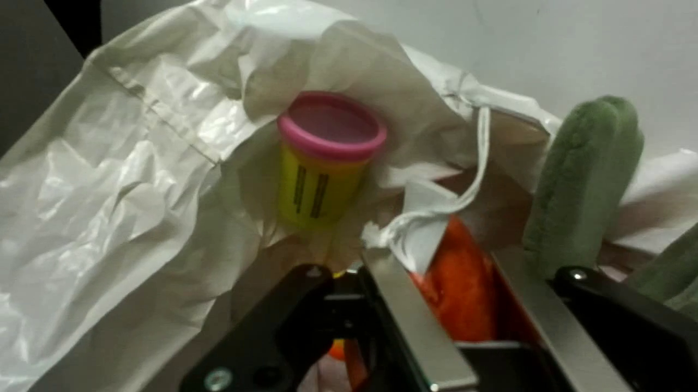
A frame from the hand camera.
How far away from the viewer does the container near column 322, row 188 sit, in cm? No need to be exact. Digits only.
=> 18
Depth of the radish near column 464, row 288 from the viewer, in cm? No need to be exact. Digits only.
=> 13
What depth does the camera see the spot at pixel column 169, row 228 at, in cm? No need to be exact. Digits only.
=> 17
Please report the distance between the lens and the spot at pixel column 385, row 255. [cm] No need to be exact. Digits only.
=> 14
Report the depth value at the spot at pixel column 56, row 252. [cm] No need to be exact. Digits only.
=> 15
